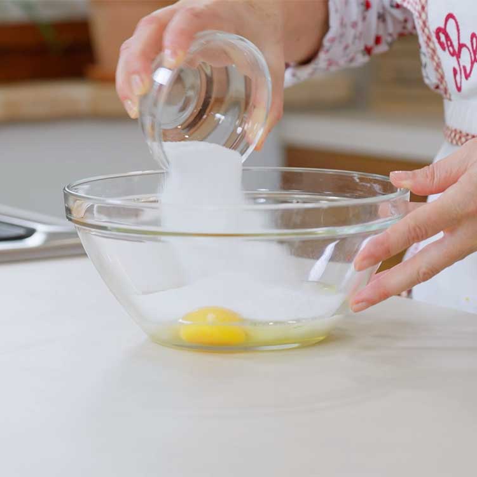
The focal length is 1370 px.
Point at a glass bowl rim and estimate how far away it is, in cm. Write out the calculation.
Position in the image: (248, 207)
Edges: (63, 191), (409, 191)
Size in pixels = 409 - 63 = 346 px
Physical size ≈ 21.3 cm
Depth = focal length * physical size / size in pixels = 1370 * 21.3 / 346 = 84.3 cm
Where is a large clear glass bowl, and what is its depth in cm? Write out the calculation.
Position in the image: (240, 261)
Edges: (92, 259), (402, 215)
Size in pixels = sqrt((402 - 92)^2 + (259 - 215)^2) = 313 px
Physical size ≈ 19.5 cm
Depth = focal length * physical size / size in pixels = 1370 * 19.5 / 313 = 85.4 cm
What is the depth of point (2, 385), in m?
0.81
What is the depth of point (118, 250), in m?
0.86
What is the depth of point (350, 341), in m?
0.89
